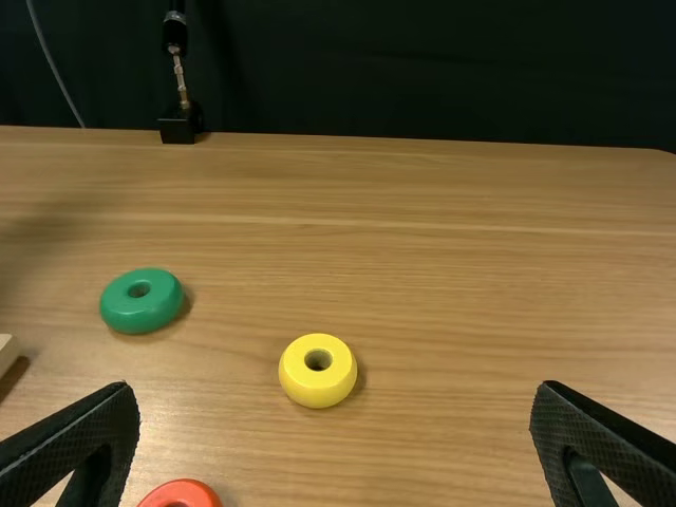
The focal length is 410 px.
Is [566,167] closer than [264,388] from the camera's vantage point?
No

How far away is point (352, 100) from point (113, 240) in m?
0.43

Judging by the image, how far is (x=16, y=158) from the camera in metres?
0.52

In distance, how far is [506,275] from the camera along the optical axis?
13.96 inches

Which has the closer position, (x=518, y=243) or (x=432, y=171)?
(x=518, y=243)

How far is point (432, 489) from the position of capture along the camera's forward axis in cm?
21.3

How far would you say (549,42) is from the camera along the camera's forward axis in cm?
57.6

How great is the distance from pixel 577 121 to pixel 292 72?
45.1 cm

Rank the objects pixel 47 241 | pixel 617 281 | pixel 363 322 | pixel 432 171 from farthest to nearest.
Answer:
pixel 432 171, pixel 47 241, pixel 617 281, pixel 363 322

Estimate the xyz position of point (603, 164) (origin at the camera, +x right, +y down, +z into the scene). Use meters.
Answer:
(0.364, -0.122, 0.542)

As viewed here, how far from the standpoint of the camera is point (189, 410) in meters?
0.25

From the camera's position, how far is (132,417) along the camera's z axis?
0.308ft

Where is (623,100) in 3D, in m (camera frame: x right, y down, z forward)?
(0.436, -0.231, 0.605)

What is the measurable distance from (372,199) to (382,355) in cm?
21.7

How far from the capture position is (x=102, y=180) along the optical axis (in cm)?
48.2

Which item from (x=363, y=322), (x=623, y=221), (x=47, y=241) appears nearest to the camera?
(x=363, y=322)

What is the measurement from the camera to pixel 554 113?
24.68 inches

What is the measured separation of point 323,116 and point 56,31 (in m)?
0.44

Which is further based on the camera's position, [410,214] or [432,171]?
[432,171]

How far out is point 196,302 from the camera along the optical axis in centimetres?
32.0

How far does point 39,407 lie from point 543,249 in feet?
1.36

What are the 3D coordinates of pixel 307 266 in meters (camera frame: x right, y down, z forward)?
(-0.020, 0.010, 0.358)

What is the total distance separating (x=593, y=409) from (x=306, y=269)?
290mm
